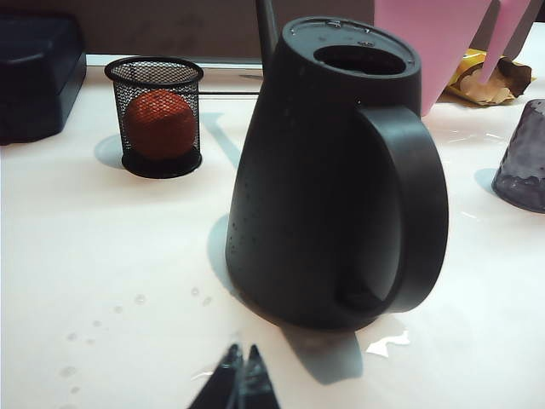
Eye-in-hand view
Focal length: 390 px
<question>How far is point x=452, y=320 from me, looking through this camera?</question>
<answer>Around 27.7cm</answer>
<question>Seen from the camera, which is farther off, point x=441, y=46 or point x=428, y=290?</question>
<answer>Point x=441, y=46</answer>
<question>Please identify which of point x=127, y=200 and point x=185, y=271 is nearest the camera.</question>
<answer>Point x=185, y=271</answer>
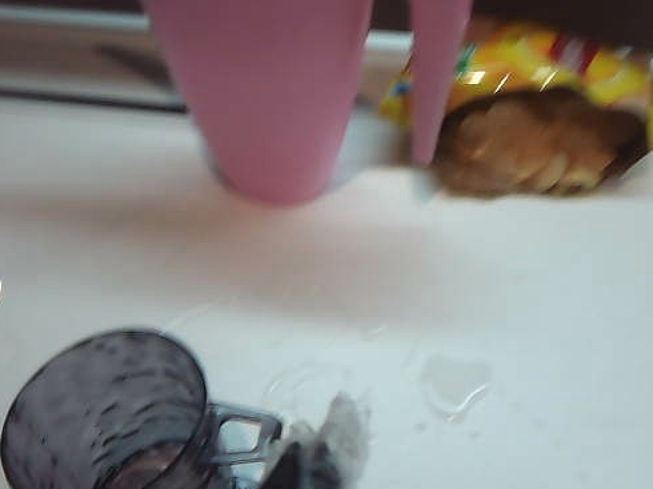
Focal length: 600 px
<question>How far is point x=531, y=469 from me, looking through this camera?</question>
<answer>Around 31.7cm</answer>
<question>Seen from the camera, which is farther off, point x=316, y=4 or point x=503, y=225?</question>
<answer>Point x=503, y=225</answer>
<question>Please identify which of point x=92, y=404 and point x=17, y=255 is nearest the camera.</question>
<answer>Point x=92, y=404</answer>
